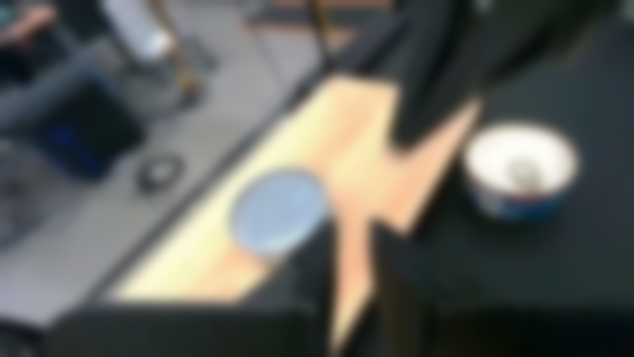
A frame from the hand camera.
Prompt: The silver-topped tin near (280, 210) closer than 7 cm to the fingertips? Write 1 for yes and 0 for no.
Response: 0

